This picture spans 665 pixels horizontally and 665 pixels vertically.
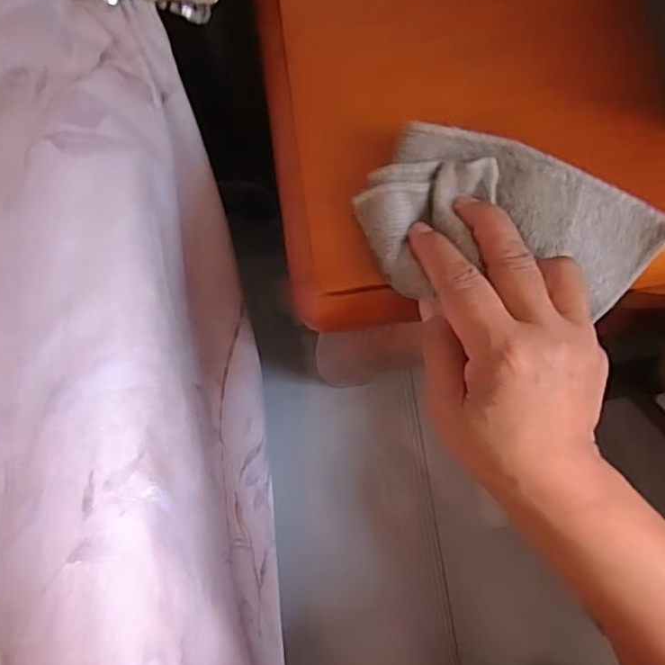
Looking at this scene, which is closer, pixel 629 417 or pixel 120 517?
pixel 120 517

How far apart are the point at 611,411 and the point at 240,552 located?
0.530m

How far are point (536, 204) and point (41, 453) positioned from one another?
0.261 meters

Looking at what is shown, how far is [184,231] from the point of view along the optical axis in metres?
0.367

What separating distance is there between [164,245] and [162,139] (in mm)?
63

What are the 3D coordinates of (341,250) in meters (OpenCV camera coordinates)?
(0.004, -0.044, 0.307)

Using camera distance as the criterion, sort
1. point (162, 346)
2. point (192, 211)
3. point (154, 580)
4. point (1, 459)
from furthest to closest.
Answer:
point (192, 211) → point (162, 346) → point (154, 580) → point (1, 459)

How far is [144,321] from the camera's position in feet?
0.974

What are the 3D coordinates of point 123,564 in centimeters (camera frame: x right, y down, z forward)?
(-10.0, 11.1, 25.9)

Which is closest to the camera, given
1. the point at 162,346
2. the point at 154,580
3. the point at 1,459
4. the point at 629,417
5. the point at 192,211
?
the point at 1,459

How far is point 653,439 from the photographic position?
2.359 ft

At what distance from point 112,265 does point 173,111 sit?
0.113 m

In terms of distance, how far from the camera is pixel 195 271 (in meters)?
0.386

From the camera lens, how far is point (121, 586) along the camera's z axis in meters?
0.257

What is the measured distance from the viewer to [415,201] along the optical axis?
0.935 ft

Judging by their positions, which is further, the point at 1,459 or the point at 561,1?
the point at 561,1

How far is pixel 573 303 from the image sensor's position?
261 millimetres

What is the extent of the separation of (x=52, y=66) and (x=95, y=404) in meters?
0.178

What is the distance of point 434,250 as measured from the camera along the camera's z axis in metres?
0.272

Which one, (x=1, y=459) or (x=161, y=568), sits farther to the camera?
(x=161, y=568)

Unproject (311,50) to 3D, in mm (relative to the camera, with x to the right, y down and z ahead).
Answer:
(-12, -157, 324)

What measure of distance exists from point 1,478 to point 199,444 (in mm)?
141

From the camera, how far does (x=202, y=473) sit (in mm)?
372
